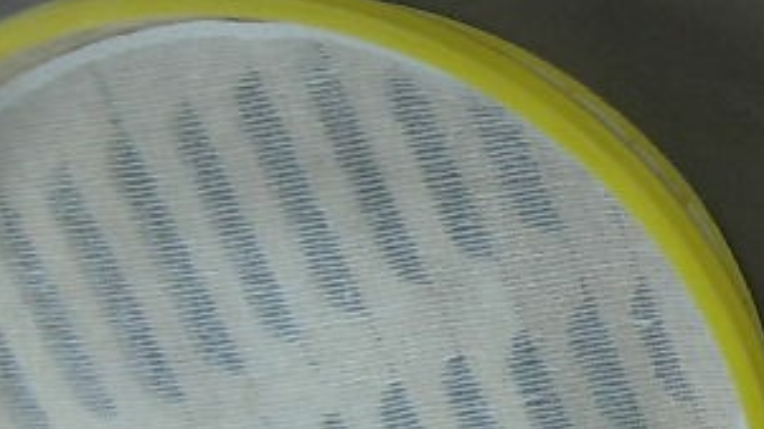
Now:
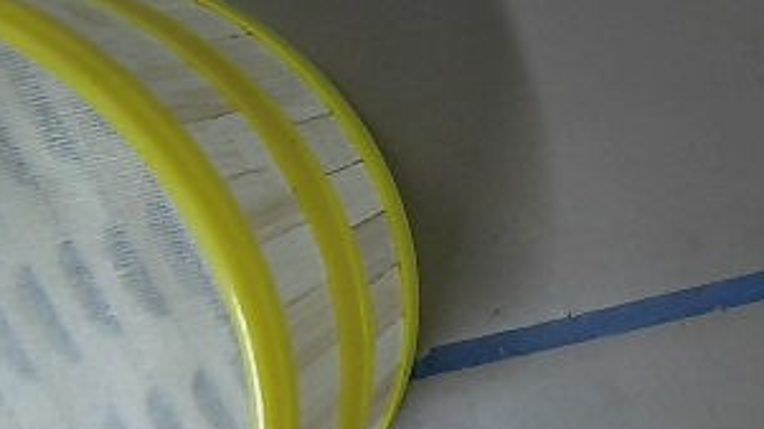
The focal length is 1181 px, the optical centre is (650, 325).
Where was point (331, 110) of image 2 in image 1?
out of view
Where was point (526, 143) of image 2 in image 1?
out of view
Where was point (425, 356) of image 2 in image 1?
out of view
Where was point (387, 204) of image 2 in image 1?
out of view
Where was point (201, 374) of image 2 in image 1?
out of view
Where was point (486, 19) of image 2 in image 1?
out of view
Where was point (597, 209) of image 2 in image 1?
out of view
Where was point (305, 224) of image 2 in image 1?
out of view
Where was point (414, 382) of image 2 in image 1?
out of view
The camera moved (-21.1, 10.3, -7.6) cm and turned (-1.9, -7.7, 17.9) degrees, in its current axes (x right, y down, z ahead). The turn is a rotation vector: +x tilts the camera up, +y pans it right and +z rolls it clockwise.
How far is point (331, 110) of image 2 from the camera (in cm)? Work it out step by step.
In image 1: out of view, so can't triangulate
Depth ≈ 38.9 cm
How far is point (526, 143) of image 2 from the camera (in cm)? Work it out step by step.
In image 1: out of view, so can't triangulate
Depth ≈ 40.2 cm
